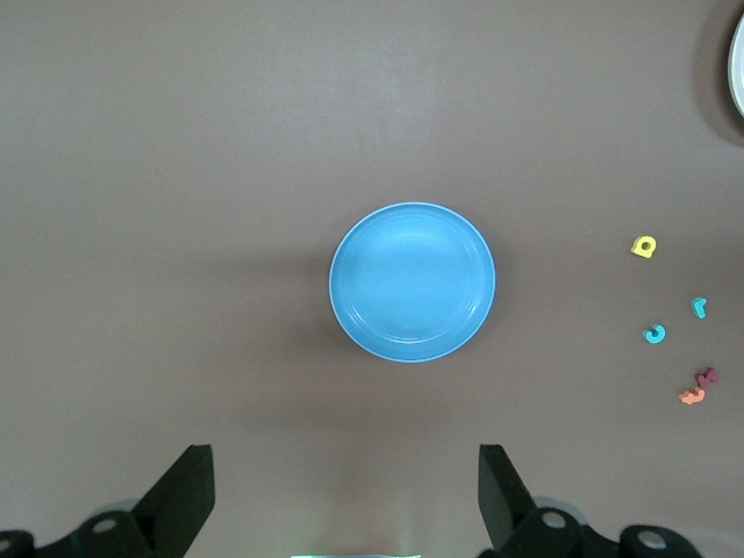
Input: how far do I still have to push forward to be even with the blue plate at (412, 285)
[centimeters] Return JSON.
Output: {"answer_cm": 39.5}
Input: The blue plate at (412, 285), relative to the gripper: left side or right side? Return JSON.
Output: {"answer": "right"}
